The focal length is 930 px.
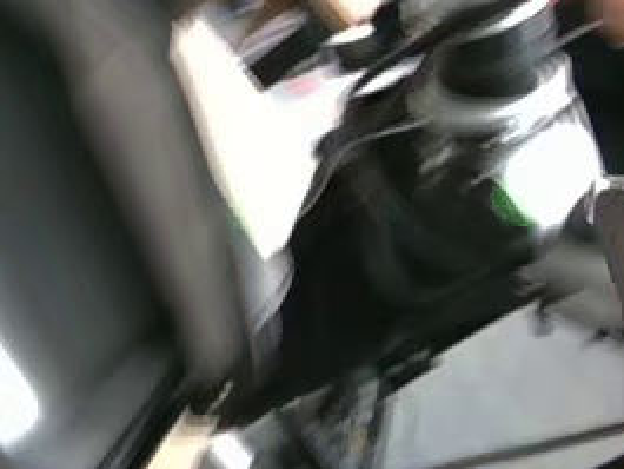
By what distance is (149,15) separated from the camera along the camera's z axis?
33.6 centimetres

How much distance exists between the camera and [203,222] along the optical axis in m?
0.352

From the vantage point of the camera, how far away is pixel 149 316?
36.0cm

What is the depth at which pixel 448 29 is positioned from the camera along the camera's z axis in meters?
0.428

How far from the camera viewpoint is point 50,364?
306 millimetres

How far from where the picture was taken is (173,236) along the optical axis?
0.350 meters

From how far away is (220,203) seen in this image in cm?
35.9

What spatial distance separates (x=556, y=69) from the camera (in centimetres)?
45.8

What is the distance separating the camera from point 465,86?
45.4 cm
